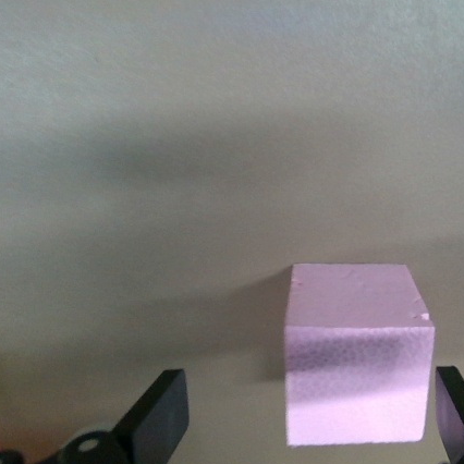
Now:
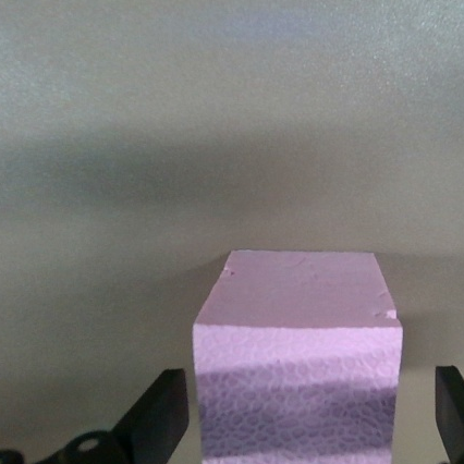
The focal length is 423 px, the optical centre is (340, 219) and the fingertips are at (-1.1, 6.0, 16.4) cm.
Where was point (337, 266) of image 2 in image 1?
[379, 276]
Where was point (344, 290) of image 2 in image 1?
[388, 297]
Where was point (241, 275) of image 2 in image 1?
[307, 285]
